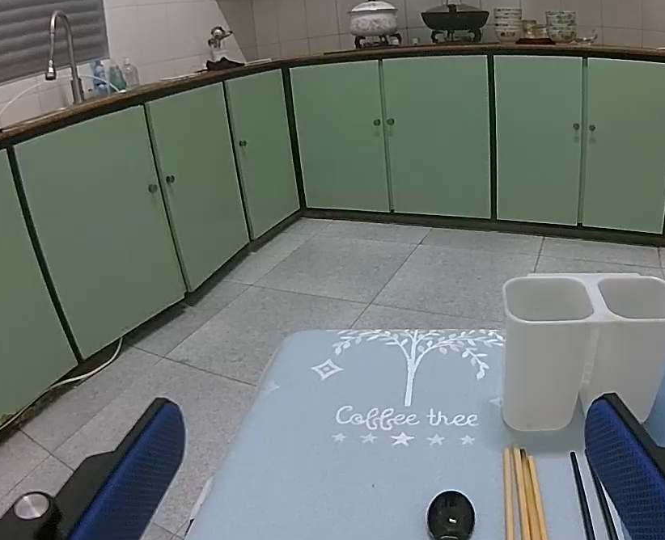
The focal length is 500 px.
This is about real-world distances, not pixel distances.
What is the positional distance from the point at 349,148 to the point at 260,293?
81.1cm

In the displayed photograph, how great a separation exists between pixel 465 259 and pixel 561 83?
2.548 feet

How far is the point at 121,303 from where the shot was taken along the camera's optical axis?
4.982 ft

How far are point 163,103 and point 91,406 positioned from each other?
3.262 feet

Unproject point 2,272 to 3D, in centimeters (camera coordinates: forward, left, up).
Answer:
(114.8, 91.3, -1.4)

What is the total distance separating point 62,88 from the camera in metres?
1.716

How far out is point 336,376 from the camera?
1.675 feet

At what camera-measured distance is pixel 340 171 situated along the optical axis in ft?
7.440

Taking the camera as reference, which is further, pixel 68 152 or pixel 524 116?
pixel 524 116

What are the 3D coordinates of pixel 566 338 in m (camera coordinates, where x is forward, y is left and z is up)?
(0.344, -0.176, -0.053)

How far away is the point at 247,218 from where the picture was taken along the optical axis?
2.069 meters

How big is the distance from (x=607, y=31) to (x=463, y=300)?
4.887ft

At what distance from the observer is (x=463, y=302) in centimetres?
157.1

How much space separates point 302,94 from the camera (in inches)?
85.60

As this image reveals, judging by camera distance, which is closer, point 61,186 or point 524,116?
point 61,186

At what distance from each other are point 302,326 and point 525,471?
4.101 feet

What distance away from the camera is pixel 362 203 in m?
2.292

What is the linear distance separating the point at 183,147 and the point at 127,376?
79.8cm

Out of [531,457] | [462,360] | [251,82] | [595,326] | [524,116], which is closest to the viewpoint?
[595,326]

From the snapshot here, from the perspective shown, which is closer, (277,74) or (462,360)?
(462,360)

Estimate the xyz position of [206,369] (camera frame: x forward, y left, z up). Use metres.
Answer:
(1.432, 0.379, -0.295)

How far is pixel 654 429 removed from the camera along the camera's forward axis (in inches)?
14.29

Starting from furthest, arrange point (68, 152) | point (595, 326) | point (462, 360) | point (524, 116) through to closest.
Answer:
point (524, 116) → point (68, 152) → point (462, 360) → point (595, 326)
